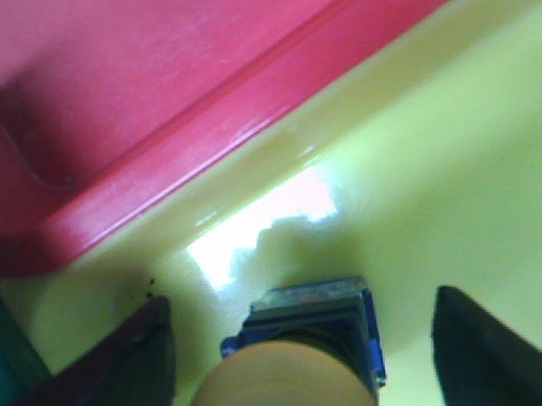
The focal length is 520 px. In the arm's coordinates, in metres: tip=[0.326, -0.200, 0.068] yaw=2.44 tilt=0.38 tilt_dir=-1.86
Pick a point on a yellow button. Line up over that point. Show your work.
Yellow button: at (285, 398)
Spot straight below the gripper: (309, 331)
Gap right in the picture ≈ 0.001 m
Gap up in the picture ≈ -0.002 m
Picture right, in the arm's axes = (cos(yaw), sin(yaw)) = (cos(2.44), sin(2.44)) = (-0.764, 0.645)
Picture up, in the arm's axes = (-sin(yaw), cos(yaw)) = (-0.645, -0.764)
Move = gap right * picture right + gap up * picture up = 0.001 * (-0.764, 0.645) + (-0.002) * (-0.645, -0.764) = (0.001, 0.002) m
New position = tip + move = (0.326, -0.200) + (0.001, 0.002) = (0.327, -0.198) m
Distance to move = sqrt(0.001^2 + 0.002^2) = 0.002 m
Lined up already (within 0.02 m)? 0.002 < 0.02, so yes
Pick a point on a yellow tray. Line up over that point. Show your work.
Yellow tray: at (492, 160)
Spot straight below the gripper: (309, 331)
Gap right in the picture ≈ 0.049 m
Gap up in the picture ≈ 0.038 m
Picture right, in the arm's axes = (cos(yaw), sin(yaw)) = (cos(2.44), sin(2.44)) = (-0.764, 0.645)
Picture up, in the arm's axes = (-sin(yaw), cos(yaw)) = (-0.645, -0.764)
Move = gap right * picture right + gap up * picture up = 0.049 * (-0.764, 0.645) + 0.038 * (-0.645, -0.764) = (-0.062, 0.003) m
New position = tip + move = (0.326, -0.200) + (-0.062, 0.003) = (0.264, -0.197) m
Distance to move = sqrt((-0.062)^2 + 0.003^2) = 0.062 m
Lined up already (within 0.02 m)? 0.062 >= 0.02, so no
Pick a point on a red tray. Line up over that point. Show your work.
Red tray: at (176, 54)
Spot straight below the gripper: (309, 331)
Gap right in the picture ≈ -0.044 m
Gap up in the picture ≈ 0.074 m
Picture right, in the arm's axes = (cos(yaw), sin(yaw)) = (cos(2.44), sin(2.44)) = (-0.764, 0.645)
Picture up, in the arm's axes = (-sin(yaw), cos(yaw)) = (-0.645, -0.764)
Move = gap right * picture right + gap up * picture up = -0.044 * (-0.764, 0.645) + 0.074 * (-0.645, -0.764) = (-0.014, -0.085) m
New position = tip + move = (0.326, -0.200) + (-0.014, -0.085) = (0.312, -0.285) m
Distance to move = sqrt((-0.014)^2 + (-0.085)^2) = 0.086 m
Lined up already (within 0.02 m)? 0.086 >= 0.02, so no
